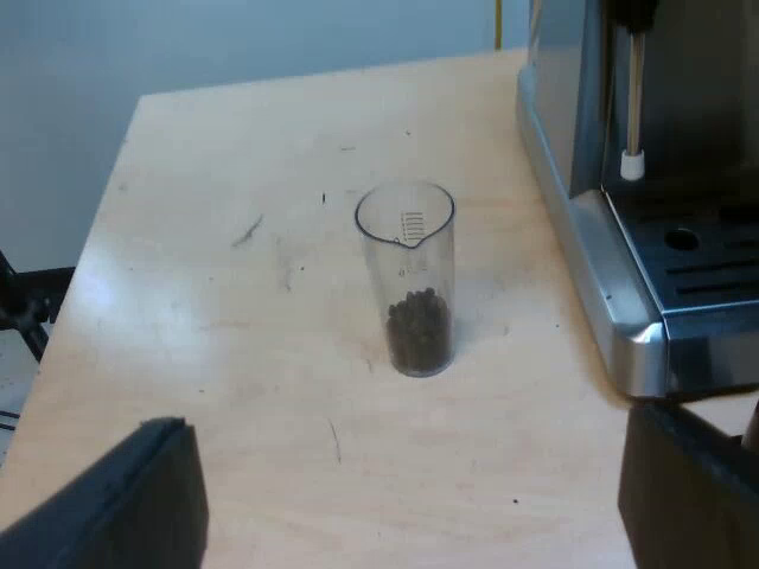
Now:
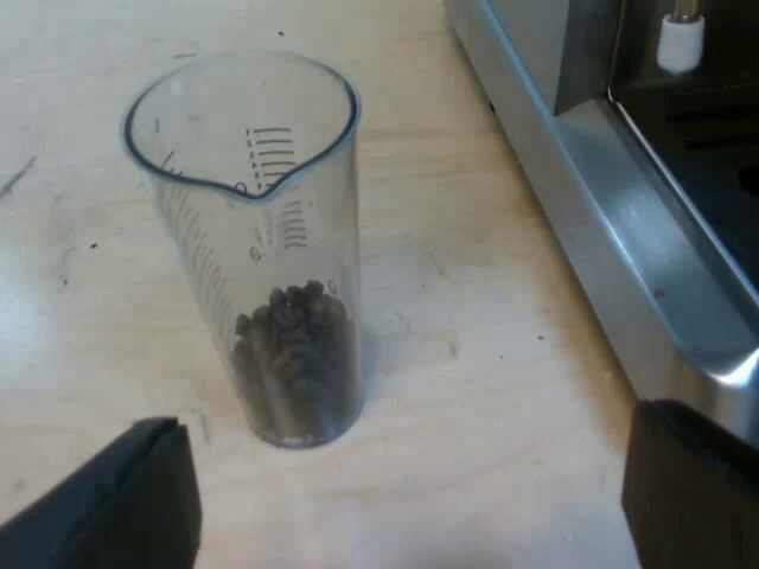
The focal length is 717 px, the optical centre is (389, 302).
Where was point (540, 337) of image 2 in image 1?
[557, 325]
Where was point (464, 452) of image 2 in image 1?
[507, 382]
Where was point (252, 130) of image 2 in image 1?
[403, 213]
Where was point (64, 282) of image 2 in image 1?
[288, 289]
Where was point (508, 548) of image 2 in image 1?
[527, 427]
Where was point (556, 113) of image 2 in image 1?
[570, 197]
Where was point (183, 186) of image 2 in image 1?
[381, 243]
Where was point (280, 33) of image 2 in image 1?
[407, 133]
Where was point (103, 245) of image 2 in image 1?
[307, 268]
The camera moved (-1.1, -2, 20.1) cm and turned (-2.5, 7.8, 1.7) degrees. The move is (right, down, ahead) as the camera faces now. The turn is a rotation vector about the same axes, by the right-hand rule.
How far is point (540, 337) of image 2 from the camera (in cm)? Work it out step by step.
In image 1: (557, 325)
Lens distortion: small
Corrected for the turn = (557, 325) rotated by (2.5, -7.8, -1.7) degrees = (457, 290)
Parallax in x = 457 − 540 = -83 px
Pixels from centre = 457 − 389 = 68 px
Depth = (focal length × move right − pixels from centre × move ahead) / parallax = (717 × (-1.1) − 68 × 20.1) / (-83) = (-788.7 − 1366.8) / (-83) = -2155.5 / (-83) = 26.0 cm
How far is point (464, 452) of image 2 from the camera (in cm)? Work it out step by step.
In image 1: (507, 382)
Lens distortion: small
Corrected for the turn = (507, 382) rotated by (2.5, -7.8, -1.7) degrees = (410, 348)
Parallax in y = 348 − 452 = -104 px
Pixels from centre = 348 − 302 = 46 px
Depth = (focal length × move down − pixels from centre × move ahead) / parallax = (717 × (-2) − 46 × 20.1) / (-104) = (-1434 − 924.6) / (-104) = -2358.6 / (-104) = 22.7 cm
